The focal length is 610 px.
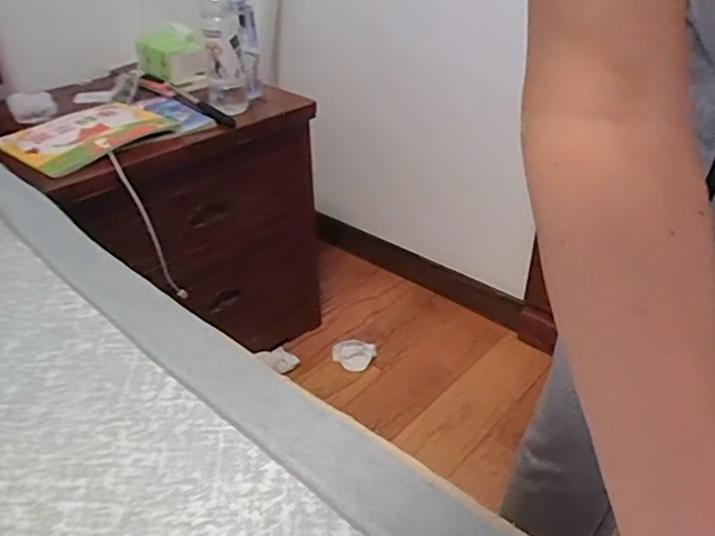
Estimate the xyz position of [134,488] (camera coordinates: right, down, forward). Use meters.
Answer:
(-0.150, 0.148, 0.417)

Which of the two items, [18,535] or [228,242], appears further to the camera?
[228,242]

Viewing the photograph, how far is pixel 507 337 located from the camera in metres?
1.383

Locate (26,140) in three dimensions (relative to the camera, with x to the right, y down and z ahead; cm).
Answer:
(-51.5, -19.8, 98.3)

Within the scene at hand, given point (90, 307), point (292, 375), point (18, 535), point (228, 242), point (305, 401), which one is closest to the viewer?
point (18, 535)

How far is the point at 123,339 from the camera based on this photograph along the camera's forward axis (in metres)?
0.552

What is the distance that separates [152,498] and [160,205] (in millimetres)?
665

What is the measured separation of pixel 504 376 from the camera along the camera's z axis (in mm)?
1259

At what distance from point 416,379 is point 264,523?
2.935 feet

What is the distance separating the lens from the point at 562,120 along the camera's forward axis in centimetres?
24.8

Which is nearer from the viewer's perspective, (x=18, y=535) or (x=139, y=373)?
(x=18, y=535)

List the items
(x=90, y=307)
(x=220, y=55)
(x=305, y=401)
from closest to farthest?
(x=305, y=401), (x=90, y=307), (x=220, y=55)

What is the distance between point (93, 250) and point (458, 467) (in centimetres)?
71.6

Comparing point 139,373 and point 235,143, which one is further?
point 235,143

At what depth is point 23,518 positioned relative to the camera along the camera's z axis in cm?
39.9

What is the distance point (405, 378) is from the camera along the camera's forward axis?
1271 millimetres

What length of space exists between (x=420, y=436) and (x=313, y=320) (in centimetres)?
38.8

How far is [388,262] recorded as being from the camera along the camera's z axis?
5.442 ft

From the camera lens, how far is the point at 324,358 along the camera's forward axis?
1.333m

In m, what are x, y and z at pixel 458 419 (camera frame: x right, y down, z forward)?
(0.193, 0.288, 1.155)

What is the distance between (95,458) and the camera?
1.443 feet

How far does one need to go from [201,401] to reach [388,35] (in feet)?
3.383

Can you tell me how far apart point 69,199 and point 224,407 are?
539mm
